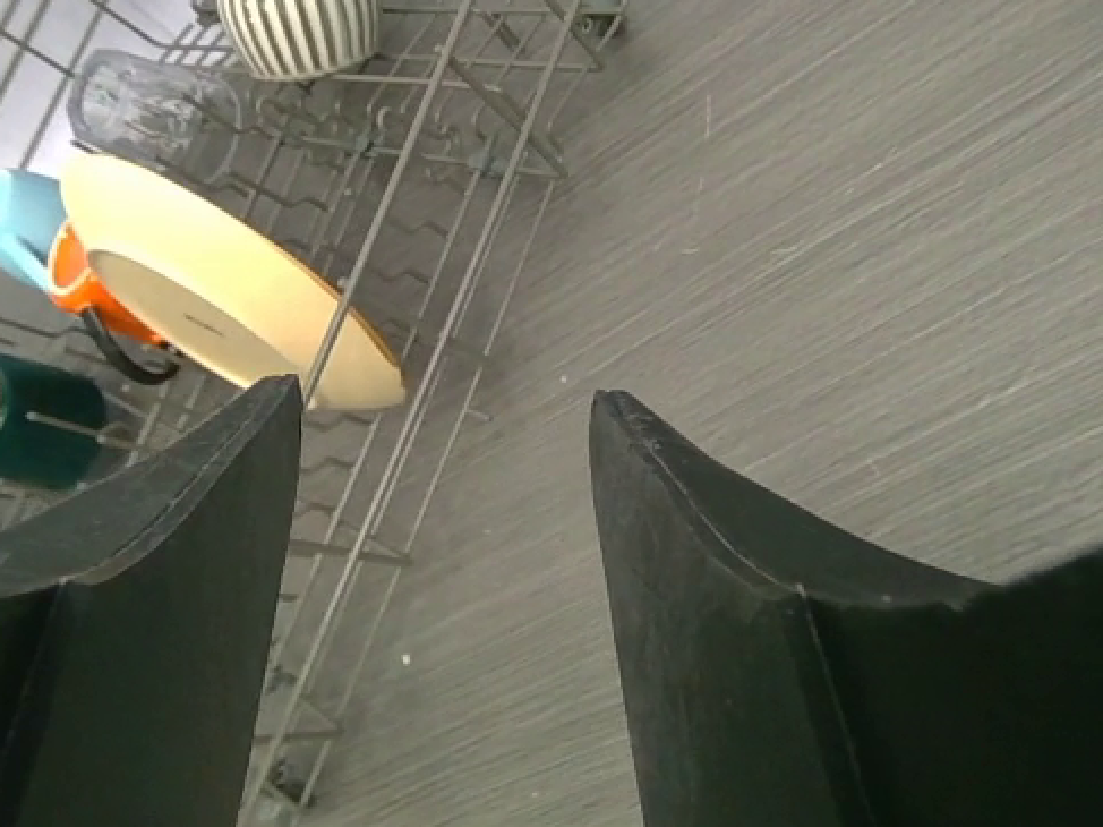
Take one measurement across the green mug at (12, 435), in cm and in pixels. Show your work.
Physical size: about 8.0 cm
Edge pixels: (12, 356), (12, 481)
Apparent size = 481 - 356 = 125 px
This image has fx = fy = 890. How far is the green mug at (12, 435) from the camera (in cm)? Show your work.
Depth = focal length * physical size / apparent size = 890 * 8.0 / 125 = 57.0 cm
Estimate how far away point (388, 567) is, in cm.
49.8
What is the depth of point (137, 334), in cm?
54.8
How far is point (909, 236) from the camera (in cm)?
40.9
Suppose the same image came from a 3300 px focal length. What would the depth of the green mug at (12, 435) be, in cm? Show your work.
Depth = focal length * physical size / apparent size = 3300 * 8.0 / 125 = 211.2 cm
